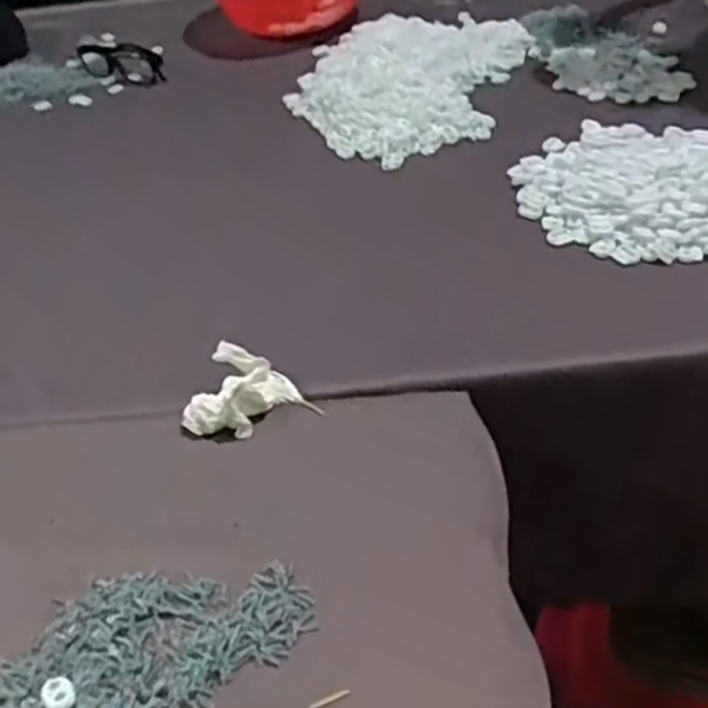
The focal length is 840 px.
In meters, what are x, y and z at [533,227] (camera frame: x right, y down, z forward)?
(0.158, -0.112, 0.732)

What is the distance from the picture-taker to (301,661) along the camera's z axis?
0.448m

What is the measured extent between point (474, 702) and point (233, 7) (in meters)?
0.964

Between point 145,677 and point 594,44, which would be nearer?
point 145,677

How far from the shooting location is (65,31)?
120.8 centimetres

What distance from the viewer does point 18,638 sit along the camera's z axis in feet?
1.569

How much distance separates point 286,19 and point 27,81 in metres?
0.347

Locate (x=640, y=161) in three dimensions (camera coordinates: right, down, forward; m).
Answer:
(0.265, -0.178, 0.762)

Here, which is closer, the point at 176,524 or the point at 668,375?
the point at 176,524

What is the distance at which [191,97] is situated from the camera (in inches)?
40.34

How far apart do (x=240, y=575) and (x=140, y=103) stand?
731 millimetres

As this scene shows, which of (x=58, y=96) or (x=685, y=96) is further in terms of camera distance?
(x=58, y=96)

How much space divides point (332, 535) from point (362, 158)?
0.481 m

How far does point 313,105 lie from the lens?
3.083 ft

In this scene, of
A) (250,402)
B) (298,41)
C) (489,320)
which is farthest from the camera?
(298,41)

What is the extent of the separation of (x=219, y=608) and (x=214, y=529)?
6.0 centimetres

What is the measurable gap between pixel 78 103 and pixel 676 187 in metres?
0.730

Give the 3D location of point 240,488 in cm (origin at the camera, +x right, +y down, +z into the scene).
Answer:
(-7.2, 8.5, 54.0)

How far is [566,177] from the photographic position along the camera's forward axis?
765 millimetres

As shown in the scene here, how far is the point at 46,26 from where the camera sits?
4.011 feet

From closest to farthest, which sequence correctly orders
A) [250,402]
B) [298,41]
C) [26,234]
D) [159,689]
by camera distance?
[159,689] → [250,402] → [26,234] → [298,41]

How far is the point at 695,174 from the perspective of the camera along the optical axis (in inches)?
28.47

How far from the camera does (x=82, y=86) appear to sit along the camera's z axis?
107.4 cm
